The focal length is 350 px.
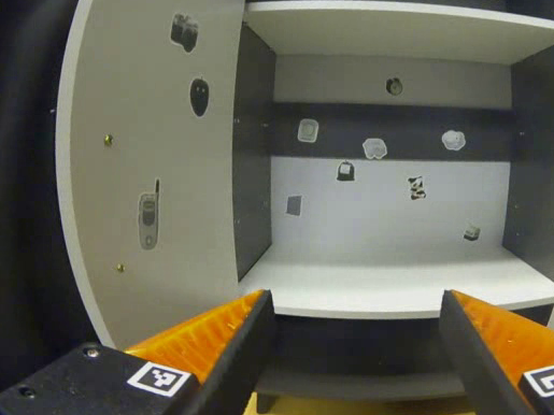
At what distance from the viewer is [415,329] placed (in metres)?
0.621

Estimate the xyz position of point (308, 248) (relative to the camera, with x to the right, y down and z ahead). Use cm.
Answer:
(5.9, 9.4, 68.2)

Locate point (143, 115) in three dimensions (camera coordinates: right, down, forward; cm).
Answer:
(-10.3, -7.1, 23.7)

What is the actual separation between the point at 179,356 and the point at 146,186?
0.180m

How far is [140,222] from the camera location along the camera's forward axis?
24.9 cm

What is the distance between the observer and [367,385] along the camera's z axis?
1.590 feet

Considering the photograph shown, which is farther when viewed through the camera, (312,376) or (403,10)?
(312,376)

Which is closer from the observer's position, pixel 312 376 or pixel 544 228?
pixel 544 228

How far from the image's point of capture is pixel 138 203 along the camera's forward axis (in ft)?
0.804

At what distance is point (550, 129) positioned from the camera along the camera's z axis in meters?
0.401

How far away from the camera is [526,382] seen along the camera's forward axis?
0.061m

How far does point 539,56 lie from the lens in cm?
40.2

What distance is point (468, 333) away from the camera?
10.4cm

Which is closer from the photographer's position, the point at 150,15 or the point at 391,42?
the point at 150,15

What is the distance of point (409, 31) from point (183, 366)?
1.709ft

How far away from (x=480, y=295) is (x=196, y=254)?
37.8cm

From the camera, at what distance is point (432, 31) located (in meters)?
0.400

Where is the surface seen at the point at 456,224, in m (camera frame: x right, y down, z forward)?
(0.355, 0.050, 0.626)

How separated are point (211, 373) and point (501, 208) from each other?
2.275ft

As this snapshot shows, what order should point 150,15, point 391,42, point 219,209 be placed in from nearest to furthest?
point 150,15, point 219,209, point 391,42

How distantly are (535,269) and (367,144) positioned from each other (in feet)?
1.340

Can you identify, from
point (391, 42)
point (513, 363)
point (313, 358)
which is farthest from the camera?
point (313, 358)

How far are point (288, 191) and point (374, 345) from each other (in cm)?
37.8
